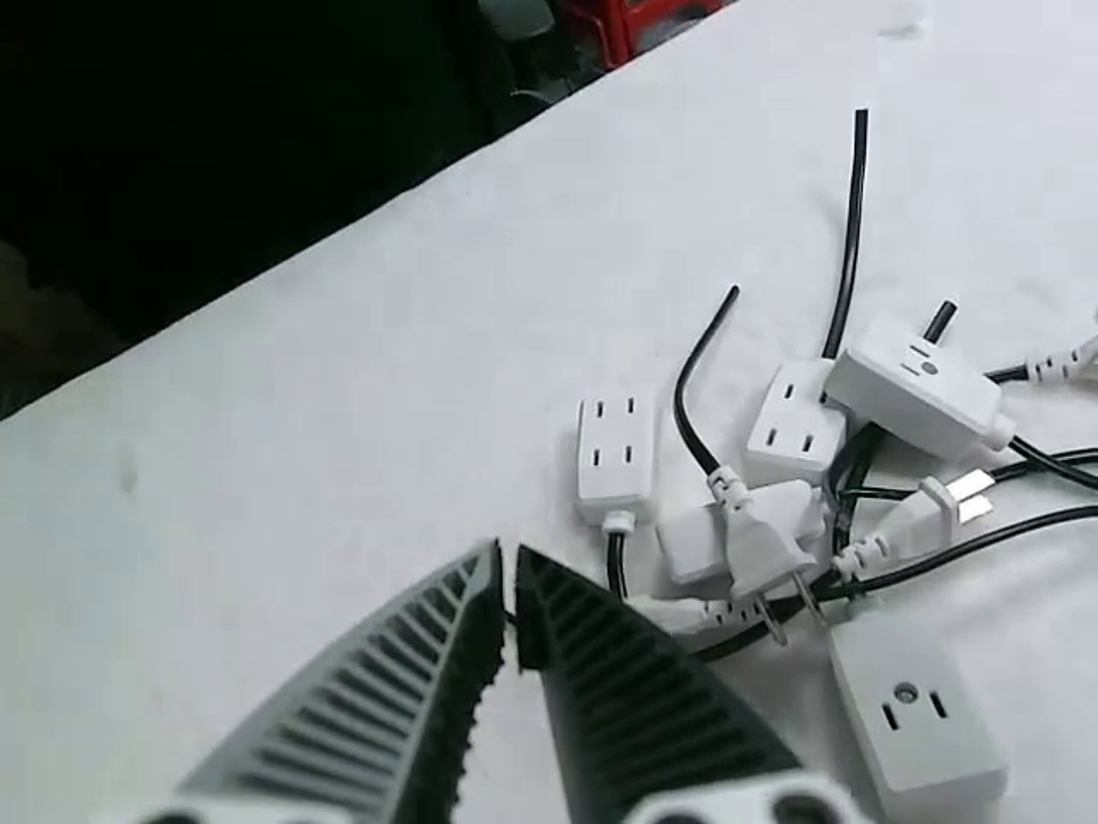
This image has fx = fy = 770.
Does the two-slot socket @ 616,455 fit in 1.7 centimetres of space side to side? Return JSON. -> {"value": false}
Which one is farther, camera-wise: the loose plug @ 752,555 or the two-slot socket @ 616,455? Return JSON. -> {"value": "two-slot socket"}
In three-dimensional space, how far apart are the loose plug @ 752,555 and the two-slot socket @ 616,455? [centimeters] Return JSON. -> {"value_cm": 6.7}
